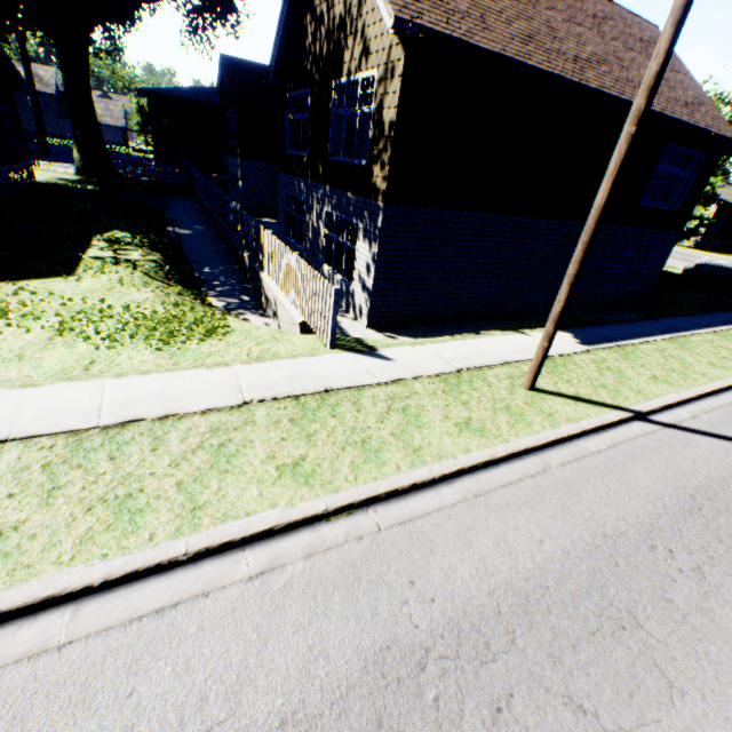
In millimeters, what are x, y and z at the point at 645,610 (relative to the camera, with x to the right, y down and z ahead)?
(2653, 2317, 3473)

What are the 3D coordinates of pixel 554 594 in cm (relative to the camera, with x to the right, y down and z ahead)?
(180, 218, 350)

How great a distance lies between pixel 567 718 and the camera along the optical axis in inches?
105

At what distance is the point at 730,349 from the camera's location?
1035cm

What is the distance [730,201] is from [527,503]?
171ft

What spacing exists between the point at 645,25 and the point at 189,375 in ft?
76.0

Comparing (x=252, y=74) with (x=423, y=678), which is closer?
(x=423, y=678)

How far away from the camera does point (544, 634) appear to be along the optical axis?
3170 millimetres

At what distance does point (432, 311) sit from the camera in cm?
1192

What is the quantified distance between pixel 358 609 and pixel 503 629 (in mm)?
1267

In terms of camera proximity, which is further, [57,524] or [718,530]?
[718,530]

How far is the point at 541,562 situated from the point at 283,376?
4330 mm

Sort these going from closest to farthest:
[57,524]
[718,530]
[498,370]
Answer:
1. [57,524]
2. [718,530]
3. [498,370]

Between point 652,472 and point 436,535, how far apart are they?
3669 mm

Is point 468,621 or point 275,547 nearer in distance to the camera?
point 468,621

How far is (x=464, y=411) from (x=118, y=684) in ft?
16.1

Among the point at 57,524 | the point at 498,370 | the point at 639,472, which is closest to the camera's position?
the point at 57,524

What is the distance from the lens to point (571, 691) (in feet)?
9.27

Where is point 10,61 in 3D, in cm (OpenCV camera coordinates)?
(-1722, -1478, 1775)

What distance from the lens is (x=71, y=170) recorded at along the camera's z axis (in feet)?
90.9

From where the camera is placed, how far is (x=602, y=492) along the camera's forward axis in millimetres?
4801

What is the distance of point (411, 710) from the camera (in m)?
2.60

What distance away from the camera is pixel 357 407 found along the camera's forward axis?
5555 millimetres
